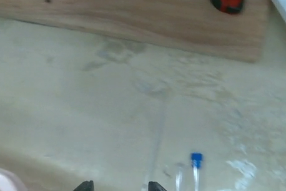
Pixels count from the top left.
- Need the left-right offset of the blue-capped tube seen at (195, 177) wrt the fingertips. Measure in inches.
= right 3.5
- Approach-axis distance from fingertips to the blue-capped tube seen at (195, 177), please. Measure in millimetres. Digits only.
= 107
